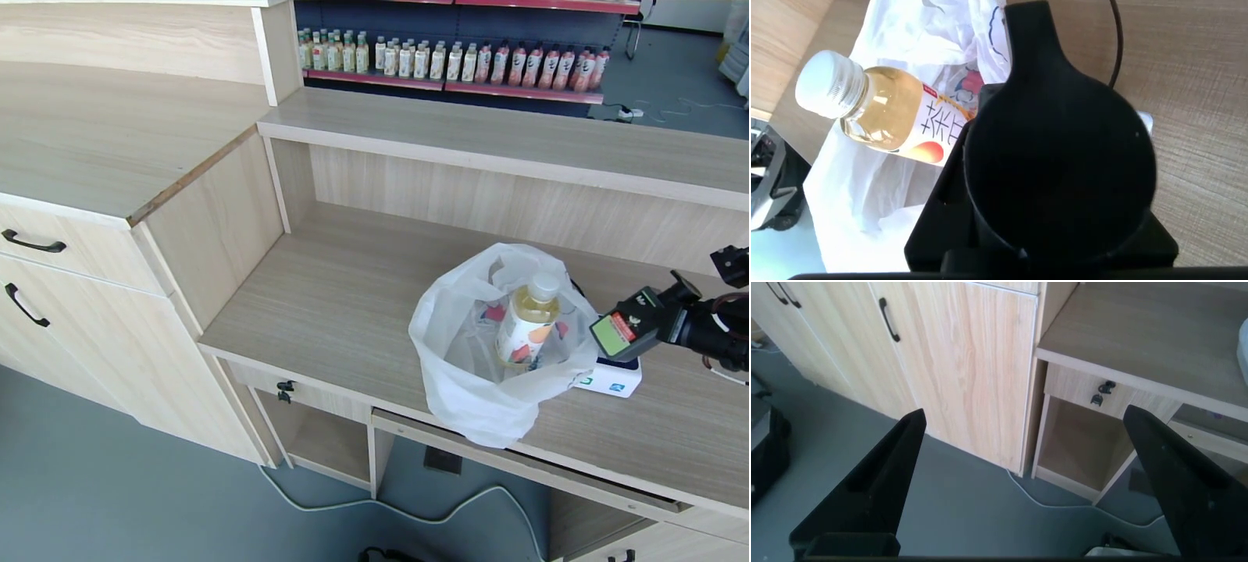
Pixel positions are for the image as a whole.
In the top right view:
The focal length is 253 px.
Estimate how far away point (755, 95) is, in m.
0.535
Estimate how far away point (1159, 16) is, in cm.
25.7
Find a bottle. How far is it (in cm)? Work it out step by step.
Position in the image: (890, 109)
Opposite edges: (861, 142), (898, 68)
Apparent size = √((898 - 861)² + (142 - 68)²) = 83 px
Actual size ≈ 6.1 cm
Distance = focal length × actual size / apparent size = 253 × 6.1 / 83 = 18.6 cm
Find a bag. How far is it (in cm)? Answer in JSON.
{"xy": [867, 203], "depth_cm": 33.2}
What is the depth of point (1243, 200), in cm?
18.7
